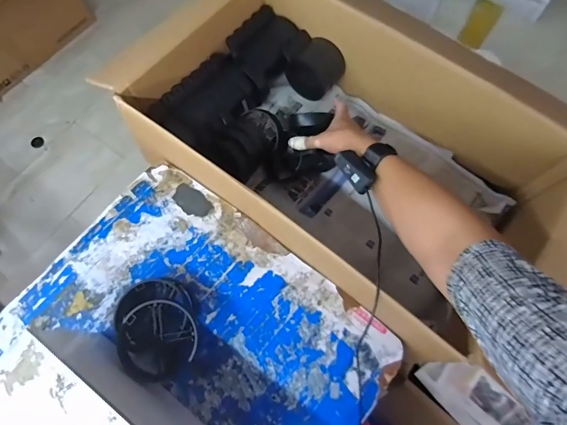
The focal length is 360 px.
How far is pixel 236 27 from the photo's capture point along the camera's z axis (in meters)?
0.72

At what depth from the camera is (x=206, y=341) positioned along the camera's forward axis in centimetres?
52.0

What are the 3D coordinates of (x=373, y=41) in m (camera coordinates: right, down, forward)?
(0.155, -0.296, 0.623)

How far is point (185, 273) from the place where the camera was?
0.55 meters

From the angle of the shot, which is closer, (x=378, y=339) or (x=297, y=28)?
(x=378, y=339)

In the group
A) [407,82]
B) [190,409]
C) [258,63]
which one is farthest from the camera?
[258,63]

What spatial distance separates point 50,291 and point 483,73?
2.829 ft

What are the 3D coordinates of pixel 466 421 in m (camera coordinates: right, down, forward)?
(0.388, 0.442, 0.771)

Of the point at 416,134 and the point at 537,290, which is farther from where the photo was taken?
the point at 416,134

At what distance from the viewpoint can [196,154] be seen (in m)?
0.54

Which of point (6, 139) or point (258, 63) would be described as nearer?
point (258, 63)

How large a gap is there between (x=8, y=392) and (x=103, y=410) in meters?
0.10

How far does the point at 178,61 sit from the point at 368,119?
1.318 feet

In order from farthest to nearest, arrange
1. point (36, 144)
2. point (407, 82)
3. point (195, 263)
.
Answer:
point (36, 144)
point (407, 82)
point (195, 263)

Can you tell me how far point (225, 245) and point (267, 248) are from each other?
2.62 inches

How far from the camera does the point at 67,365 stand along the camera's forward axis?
1.193 ft

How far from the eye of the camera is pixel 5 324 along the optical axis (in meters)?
0.53

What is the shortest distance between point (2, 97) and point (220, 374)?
1708mm

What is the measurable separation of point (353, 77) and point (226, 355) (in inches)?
22.80

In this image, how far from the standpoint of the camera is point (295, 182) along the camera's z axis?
731mm

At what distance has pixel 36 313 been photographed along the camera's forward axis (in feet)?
1.75

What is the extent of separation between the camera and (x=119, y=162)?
152.6cm

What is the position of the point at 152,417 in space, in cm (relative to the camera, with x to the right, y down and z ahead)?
(-14.4, 22.4, 39.2)
